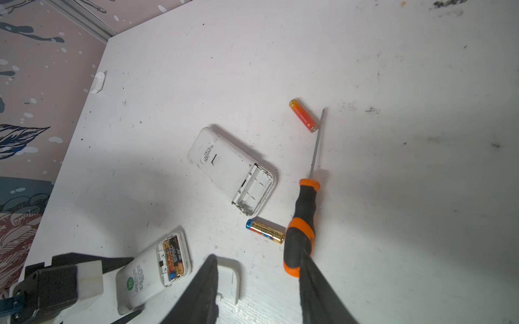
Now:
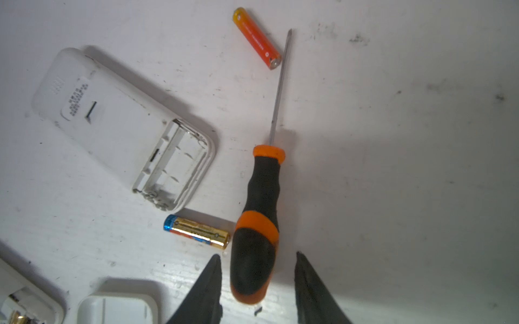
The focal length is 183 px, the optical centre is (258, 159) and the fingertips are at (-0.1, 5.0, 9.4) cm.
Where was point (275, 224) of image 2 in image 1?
[312, 228]
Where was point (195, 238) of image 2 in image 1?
[263, 234]
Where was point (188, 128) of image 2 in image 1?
[262, 168]
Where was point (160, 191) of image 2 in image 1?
[244, 204]
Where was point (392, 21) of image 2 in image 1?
[396, 96]
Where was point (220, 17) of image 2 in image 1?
[280, 103]
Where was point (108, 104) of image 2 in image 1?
[222, 155]
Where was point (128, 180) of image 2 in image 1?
[230, 196]
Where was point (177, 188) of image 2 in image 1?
[254, 203]
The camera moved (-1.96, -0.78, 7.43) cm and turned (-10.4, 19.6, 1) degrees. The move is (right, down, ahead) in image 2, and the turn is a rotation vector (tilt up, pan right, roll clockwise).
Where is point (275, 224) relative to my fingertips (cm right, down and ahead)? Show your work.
In image 1: (312, 228)
Lens distortion: small, but non-square pixels can throw off triangulation
Estimated depth ~ 10.0 cm
Right of the camera ~ 0.9 cm
Down from the camera ~ 3.4 cm
From the fingertips = (right, down, depth) - fingertips = (0.9, 3.4, 10.0) - (-0.1, 5.0, 9.4) = (1.0, -1.6, 0.6) cm
Between the fingers? maybe
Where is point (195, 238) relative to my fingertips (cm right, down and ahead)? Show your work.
In image 1: (263, 234)
Lens distortion: small
Corrected for the turn = (263, 234) rotated by (10.4, -19.6, -1) degrees = (201, 200)
Disparity in y = 200 - 238 = -38 px
Pixels from centre = 200 - 159 = 41 px
Depth = (focal length * move down - pixels from centre * move ahead) / disparity = (183 * (-0.78) - 41 * 7.43) / (-38) = (-142.74 - 304.63) / (-38) = -447.37 / (-38) = 11.8 cm
Right of the camera ~ -4.1 cm
Down from the camera ~ 4.8 cm
From the fingertips = (right, down, depth) - fingertips = (-4.1, 4.8, 11.8) - (-0.1, 5.0, 9.4) = (-4.0, -0.2, 2.4) cm
Between the fingers? no
